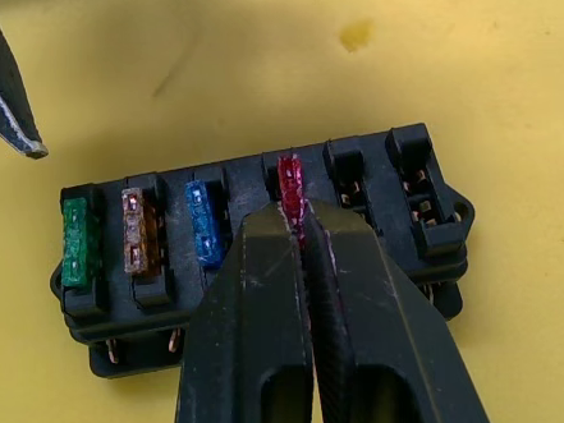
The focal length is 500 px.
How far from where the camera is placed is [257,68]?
16.4cm

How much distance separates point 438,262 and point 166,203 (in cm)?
6.5

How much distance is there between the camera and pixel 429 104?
0.156 m

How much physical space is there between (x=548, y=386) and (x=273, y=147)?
0.310 ft

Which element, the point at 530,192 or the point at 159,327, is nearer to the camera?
the point at 159,327

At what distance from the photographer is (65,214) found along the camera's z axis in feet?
0.377

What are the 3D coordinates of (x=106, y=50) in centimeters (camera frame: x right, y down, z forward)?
(-6.2, -5.7, 17.0)

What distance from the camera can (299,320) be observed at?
0.065 meters

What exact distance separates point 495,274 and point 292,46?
95mm

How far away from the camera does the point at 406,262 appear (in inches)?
4.54

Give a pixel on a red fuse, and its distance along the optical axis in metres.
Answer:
(290, 183), 0.115 metres

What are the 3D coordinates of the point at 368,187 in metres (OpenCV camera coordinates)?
(0.021, -0.006, 0.122)

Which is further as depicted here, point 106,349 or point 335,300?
point 106,349

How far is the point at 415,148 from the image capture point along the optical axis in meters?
0.121

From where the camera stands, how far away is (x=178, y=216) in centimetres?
12.0

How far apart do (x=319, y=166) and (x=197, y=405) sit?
3.08 inches

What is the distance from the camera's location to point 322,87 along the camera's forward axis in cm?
16.0
